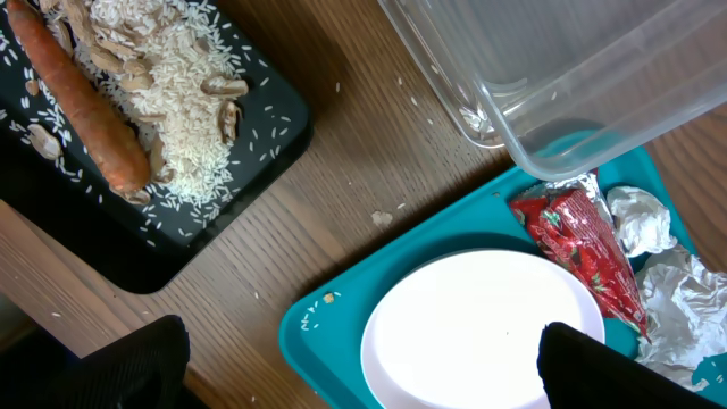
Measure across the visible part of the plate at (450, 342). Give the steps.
Real size ≈ 18.0 cm
Opposite edges: (364, 330), (603, 328)
Apparent size = √((603 − 364)² + (330 − 328)²) = 239 px
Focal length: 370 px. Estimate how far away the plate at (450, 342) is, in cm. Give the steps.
Distance = focal length × real size ÷ apparent size = 370 × 18.0 ÷ 239 = 27.9 cm
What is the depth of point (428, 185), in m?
0.264
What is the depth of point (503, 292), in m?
0.284
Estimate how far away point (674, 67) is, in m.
0.231
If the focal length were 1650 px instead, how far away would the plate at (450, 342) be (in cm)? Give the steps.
Distance = focal length × real size ÷ apparent size = 1650 × 18.0 ÷ 239 = 124.3 cm
